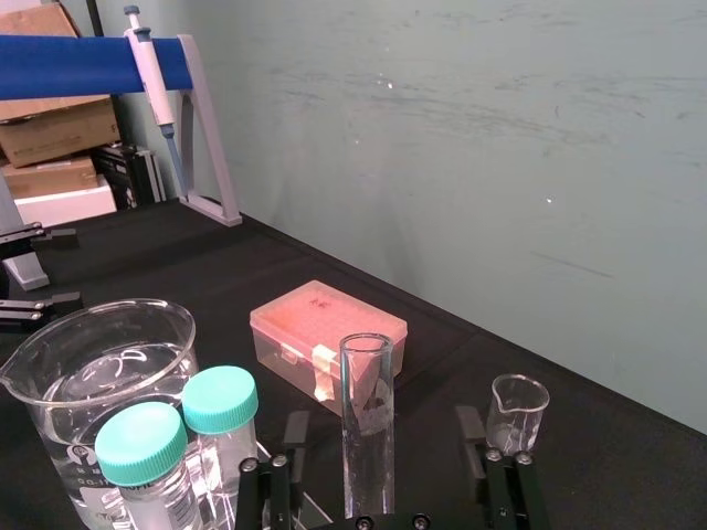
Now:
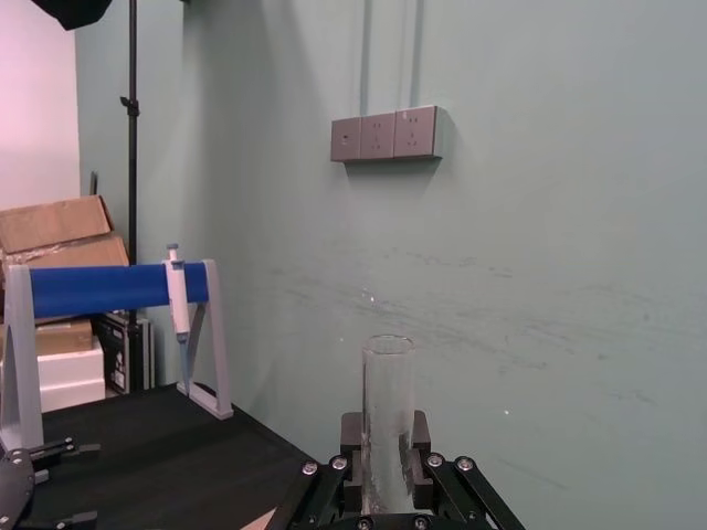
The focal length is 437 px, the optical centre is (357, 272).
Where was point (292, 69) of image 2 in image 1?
out of view
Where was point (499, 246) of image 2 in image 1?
out of view
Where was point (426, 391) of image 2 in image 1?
[455, 188]
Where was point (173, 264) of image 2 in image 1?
[137, 34]
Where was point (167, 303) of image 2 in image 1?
[141, 89]
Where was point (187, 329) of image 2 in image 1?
[171, 121]
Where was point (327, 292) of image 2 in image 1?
[336, 85]
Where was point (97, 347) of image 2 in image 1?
[104, 184]
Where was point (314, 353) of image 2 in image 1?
[327, 163]
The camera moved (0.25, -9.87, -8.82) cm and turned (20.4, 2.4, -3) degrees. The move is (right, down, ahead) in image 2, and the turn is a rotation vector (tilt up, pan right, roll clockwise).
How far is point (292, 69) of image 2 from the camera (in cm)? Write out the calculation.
Same point in image 1: out of view, so can't triangulate
Depth by eye ≈ 107.6 cm
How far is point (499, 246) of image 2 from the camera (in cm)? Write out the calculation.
Same point in image 1: out of view, so can't triangulate
Depth by eye ≈ 73.0 cm
